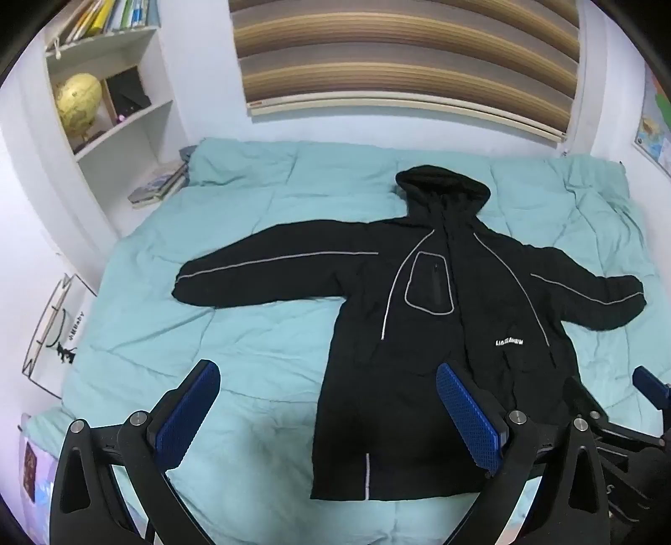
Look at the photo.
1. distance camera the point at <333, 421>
33.7 centimeters
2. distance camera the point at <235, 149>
87.6 centimeters
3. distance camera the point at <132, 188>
82.0 centimeters
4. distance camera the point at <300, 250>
56.2 centimeters
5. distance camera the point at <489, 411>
6.7 centimeters
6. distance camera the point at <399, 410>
35.0 centimeters
